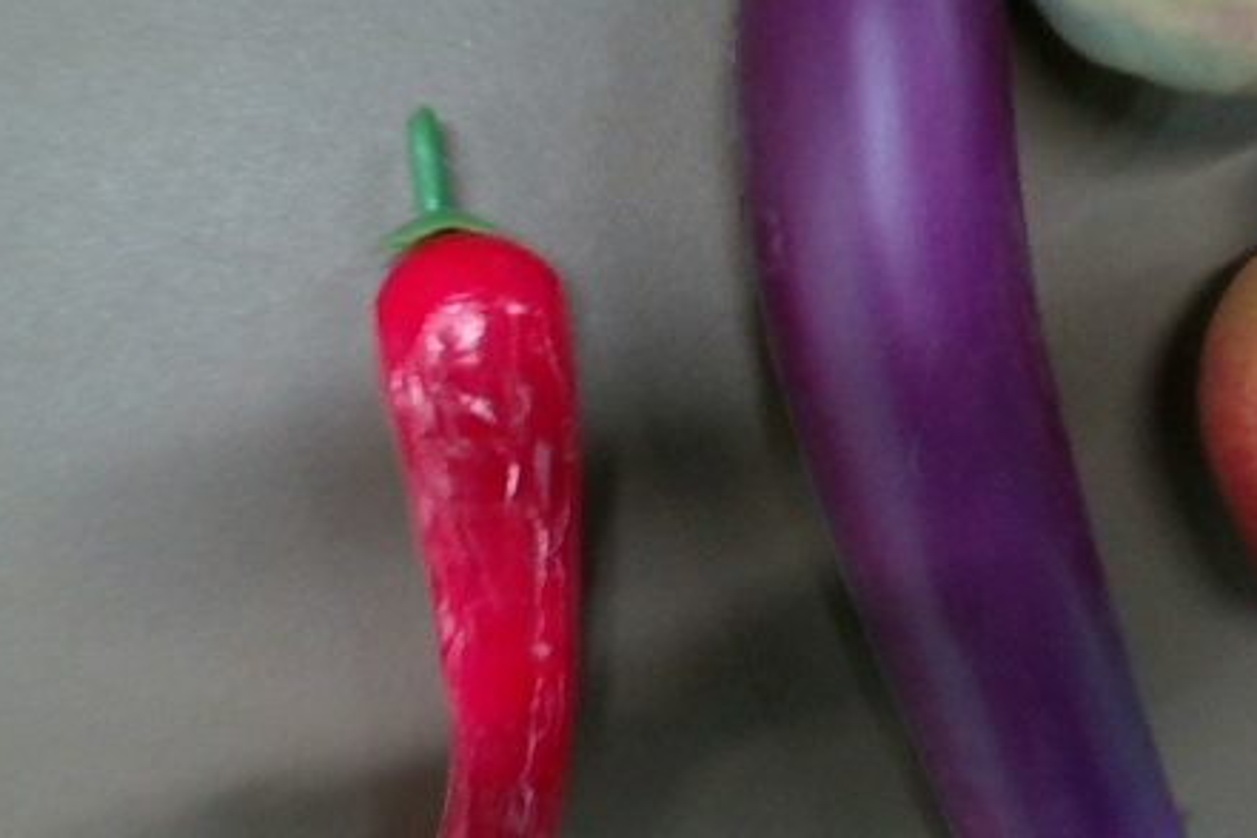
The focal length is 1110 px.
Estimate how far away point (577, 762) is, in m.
0.20
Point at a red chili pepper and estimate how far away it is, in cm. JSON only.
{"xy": [474, 352], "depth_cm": 16.2}
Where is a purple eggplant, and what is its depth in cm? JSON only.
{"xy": [873, 47], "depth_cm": 15.4}
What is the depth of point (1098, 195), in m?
0.19
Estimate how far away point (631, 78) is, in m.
0.18
